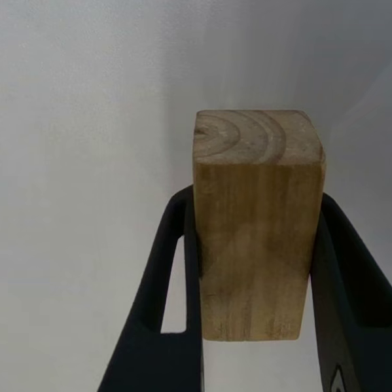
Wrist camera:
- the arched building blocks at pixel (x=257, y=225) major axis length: 65 millimetres.
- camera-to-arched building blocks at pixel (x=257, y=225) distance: 102 millimetres.
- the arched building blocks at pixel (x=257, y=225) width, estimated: 29 millimetres.
